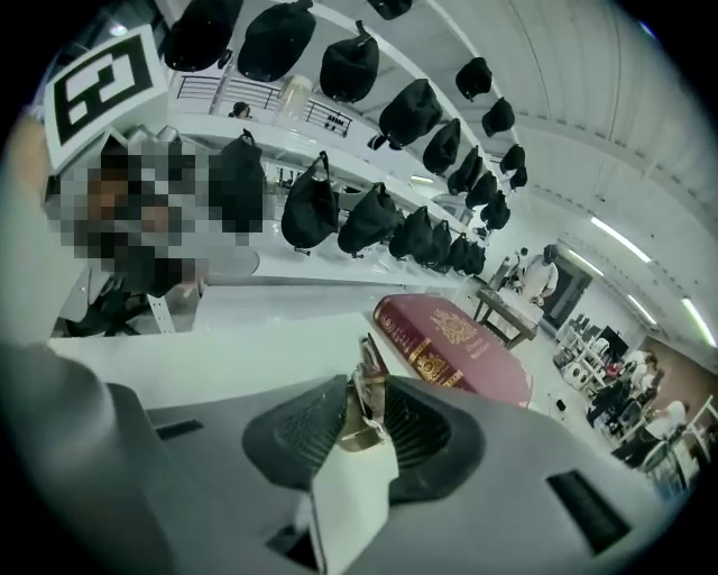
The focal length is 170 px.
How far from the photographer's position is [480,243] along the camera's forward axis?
3.849ft

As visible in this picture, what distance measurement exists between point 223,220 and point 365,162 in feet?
1.399

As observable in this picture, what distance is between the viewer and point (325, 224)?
0.453m

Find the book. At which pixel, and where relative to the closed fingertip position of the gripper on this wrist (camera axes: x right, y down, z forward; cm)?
(454, 343), offset (11.9, 1.1, 8.3)

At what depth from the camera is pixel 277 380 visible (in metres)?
0.133

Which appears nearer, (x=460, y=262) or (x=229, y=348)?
(x=229, y=348)

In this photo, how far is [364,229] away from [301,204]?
20.3 centimetres

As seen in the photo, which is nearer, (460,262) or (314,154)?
(314,154)

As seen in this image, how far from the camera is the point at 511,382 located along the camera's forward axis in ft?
0.500

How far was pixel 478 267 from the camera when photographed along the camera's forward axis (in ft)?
4.003

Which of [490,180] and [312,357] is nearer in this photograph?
[312,357]

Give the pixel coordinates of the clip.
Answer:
(366,395)

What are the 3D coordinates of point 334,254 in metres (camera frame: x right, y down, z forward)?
(-0.127, -0.164, 0.728)

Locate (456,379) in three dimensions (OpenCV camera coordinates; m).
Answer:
(0.092, 0.087, 0.145)

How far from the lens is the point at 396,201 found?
2.157 feet

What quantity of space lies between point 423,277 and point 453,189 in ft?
1.741

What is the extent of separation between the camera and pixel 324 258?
0.658m

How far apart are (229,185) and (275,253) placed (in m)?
0.317

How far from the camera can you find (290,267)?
54.6cm
